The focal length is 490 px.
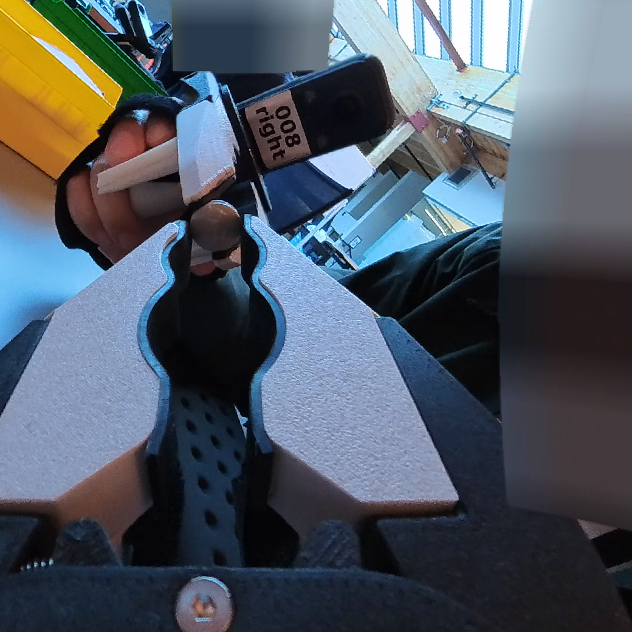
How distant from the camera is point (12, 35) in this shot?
1.215ft

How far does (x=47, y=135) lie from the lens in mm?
433

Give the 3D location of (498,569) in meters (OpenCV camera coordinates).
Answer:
(0.019, 0.028, 0.065)

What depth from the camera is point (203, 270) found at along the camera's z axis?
8.92 inches

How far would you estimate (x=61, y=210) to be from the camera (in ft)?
0.775

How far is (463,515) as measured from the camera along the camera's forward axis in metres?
0.070

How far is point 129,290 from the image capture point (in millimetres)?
97

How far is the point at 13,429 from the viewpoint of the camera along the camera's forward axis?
0.222ft

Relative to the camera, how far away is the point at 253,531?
28.7cm

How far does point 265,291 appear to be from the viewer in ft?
0.336
